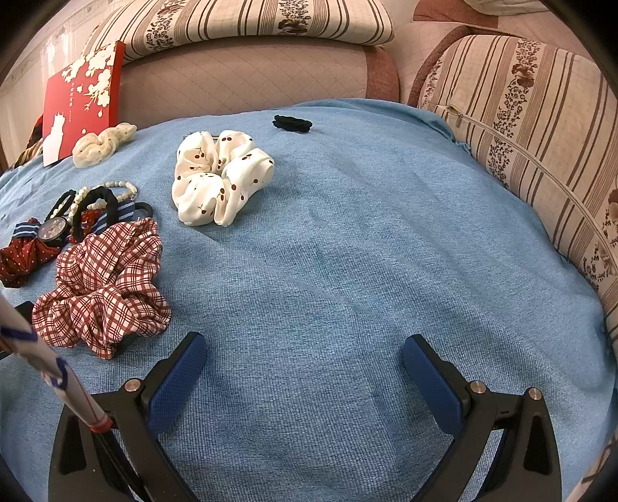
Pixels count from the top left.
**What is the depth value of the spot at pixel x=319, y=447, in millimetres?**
~76 mm

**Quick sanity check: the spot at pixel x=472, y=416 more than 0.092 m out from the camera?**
No

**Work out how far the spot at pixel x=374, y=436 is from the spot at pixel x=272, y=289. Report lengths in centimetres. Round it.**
~9 cm

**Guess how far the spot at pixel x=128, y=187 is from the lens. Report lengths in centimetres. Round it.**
~18 cm

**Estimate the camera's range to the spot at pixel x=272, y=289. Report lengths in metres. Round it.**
~0.12 m

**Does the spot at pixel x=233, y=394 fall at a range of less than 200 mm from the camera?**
Yes

